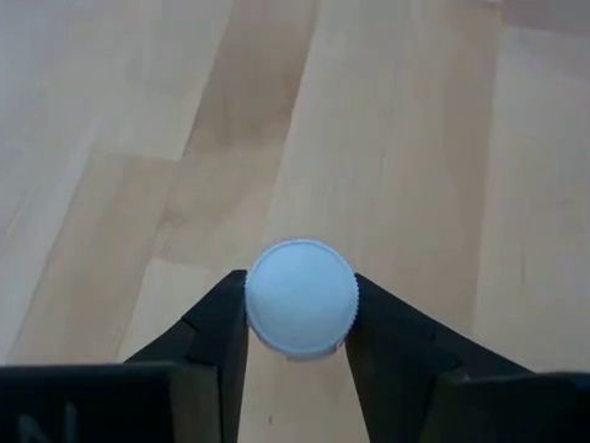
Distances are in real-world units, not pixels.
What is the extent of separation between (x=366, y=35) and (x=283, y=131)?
7.1 centimetres

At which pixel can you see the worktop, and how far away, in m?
(89, 185), 0.187 m

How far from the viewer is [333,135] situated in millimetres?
194

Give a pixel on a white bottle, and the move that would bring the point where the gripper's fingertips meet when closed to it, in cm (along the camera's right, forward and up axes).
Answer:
(300, 297), offset (0.0, -1.5, 0.2)

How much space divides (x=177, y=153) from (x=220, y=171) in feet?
0.080

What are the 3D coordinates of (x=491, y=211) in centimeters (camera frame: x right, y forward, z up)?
(8.6, 18.2, 0.5)

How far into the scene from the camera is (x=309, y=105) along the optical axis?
200 mm

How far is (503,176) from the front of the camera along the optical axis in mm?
187

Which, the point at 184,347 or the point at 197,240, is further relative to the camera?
the point at 197,240

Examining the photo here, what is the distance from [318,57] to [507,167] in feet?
0.347

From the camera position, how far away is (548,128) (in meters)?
0.195

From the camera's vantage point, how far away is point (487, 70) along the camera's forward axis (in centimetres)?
20.5

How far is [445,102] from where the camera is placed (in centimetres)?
20.0

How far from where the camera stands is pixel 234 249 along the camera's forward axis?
0.177 meters

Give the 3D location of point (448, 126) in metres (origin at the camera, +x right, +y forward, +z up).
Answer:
(0.072, 0.196, 0.045)

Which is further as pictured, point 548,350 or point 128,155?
point 128,155

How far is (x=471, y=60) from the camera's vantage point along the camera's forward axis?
0.207 metres

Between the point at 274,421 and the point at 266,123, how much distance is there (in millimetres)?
134

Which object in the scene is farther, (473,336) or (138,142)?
(138,142)
